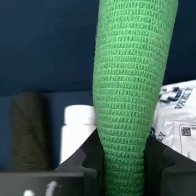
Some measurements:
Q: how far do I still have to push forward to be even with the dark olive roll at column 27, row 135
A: 2.5 in
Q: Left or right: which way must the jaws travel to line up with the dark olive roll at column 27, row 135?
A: left
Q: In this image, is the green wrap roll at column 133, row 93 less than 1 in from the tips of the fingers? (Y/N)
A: N
